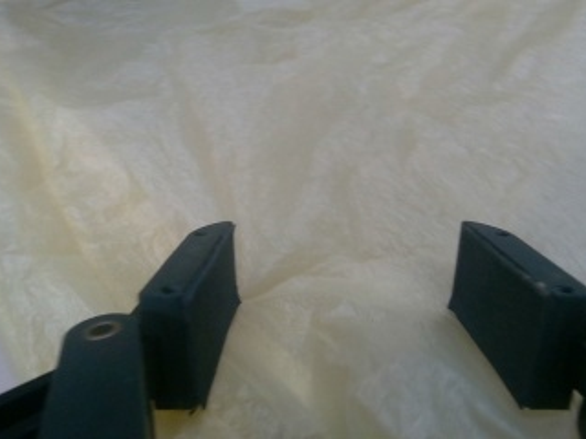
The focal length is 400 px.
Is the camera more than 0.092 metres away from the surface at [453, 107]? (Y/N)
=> Y
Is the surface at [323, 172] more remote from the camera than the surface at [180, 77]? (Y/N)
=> N
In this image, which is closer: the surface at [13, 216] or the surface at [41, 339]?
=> The surface at [41, 339]
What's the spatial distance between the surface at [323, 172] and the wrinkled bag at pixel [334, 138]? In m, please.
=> 0.019 metres
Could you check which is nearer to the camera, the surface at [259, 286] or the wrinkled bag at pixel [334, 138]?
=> The surface at [259, 286]
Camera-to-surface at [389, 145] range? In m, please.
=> 0.149 metres
